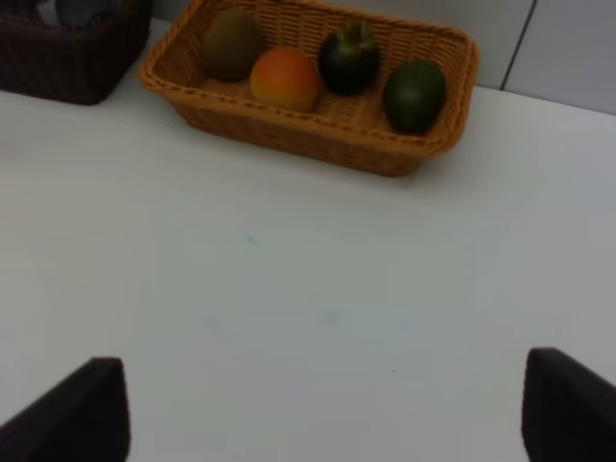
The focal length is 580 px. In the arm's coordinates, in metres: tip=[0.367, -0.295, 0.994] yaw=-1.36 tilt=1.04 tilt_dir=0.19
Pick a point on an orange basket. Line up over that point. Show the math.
Orange basket: at (288, 130)
Going straight down, the gripper lands: below the image
Gap right in the image ≈ -0.011 m
Gap up in the image ≈ 0.340 m
Image right, in the arm's axes = (cos(yaw), sin(yaw)) = (cos(-1.36), sin(-1.36)) = (0.209, -0.978)
Image up, in the arm's axes = (-sin(yaw), cos(yaw)) = (0.978, 0.209)
Move = gap right × image right + gap up × image up = -0.011 × (0.209, -0.978) + 0.340 × (0.978, 0.209) = (0.330, 0.082) m
New position = tip + move = (0.367, -0.295) + (0.330, 0.082) = (0.697, -0.213) m
Distance to move = √(0.330² + 0.082²) = 0.340 m
Lined up before moving (within 0.02 m)? 0.340 ≥ 0.02, so no
